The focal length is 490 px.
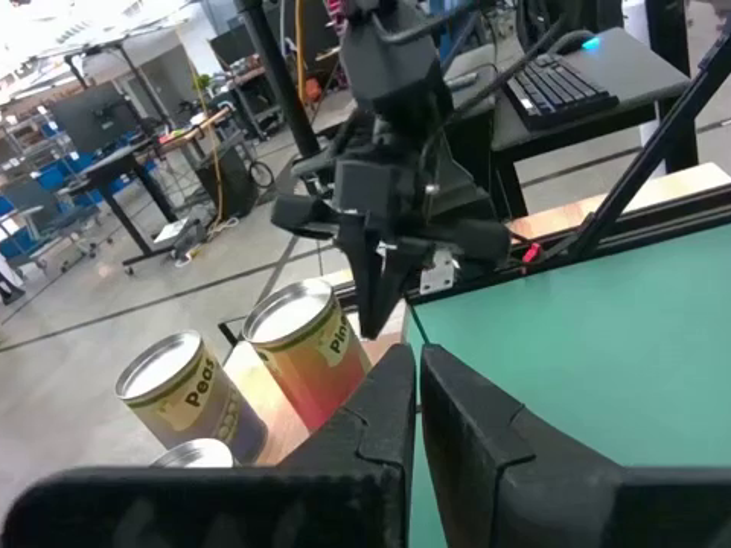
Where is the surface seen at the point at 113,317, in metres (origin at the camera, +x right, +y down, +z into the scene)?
(-1.905, 0.329, 3.736)

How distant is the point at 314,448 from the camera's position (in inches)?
2.42

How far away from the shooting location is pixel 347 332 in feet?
1.20

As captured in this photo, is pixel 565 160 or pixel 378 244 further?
pixel 565 160

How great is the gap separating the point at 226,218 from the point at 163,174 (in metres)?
0.92

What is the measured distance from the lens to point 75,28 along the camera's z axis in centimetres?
480.7

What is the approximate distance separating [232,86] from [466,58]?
4.16 m

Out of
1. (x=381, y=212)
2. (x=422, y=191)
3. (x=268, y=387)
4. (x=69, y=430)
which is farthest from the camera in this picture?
(x=69, y=430)

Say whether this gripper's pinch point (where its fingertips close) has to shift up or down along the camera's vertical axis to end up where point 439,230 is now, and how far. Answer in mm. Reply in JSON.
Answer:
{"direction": "up", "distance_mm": 52}

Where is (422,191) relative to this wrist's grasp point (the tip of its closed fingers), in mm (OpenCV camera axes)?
(30, -80, 251)

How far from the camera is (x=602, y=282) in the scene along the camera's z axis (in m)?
0.60

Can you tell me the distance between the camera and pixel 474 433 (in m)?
0.07

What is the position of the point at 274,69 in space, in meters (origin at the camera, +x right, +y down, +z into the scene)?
(-0.192, -0.434, 1.049)

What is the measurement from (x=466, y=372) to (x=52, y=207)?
20.207 ft

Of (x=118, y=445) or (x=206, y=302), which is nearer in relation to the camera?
(x=118, y=445)

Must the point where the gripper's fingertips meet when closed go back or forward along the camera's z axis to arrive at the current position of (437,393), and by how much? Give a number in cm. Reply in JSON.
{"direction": "back", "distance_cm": 2.6}

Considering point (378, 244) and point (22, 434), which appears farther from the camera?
point (22, 434)

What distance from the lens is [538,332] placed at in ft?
1.88

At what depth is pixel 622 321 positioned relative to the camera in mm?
533

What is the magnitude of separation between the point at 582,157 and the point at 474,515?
10.345 feet

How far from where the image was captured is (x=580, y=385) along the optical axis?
488 mm

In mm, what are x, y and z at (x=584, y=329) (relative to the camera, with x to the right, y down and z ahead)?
(245, 62, 548)

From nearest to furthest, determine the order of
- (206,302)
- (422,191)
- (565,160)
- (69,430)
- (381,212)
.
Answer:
(381,212), (422,191), (69,430), (565,160), (206,302)

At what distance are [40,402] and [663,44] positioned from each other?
3635 mm

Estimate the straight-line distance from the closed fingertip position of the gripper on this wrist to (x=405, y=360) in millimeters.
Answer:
14

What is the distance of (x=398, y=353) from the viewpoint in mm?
98

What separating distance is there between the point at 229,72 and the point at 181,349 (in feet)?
17.08
